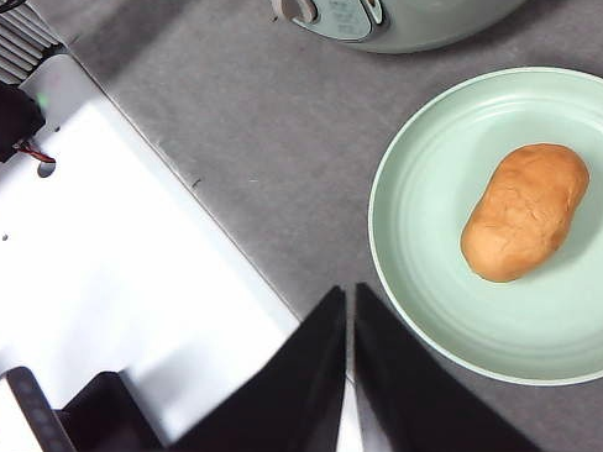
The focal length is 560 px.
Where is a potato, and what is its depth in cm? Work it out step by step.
Location: (519, 221)
Edges: (488, 279), (562, 146)
Apparent size = √((562 - 488)² + (279 - 146)²) = 152 px
True size ≈ 8.9 cm
Depth = focal length · true size / apparent size = 560 · 8.9 / 152 = 32.8 cm
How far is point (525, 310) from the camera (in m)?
0.346
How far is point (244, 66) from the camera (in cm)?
48.1
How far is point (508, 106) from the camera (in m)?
0.388
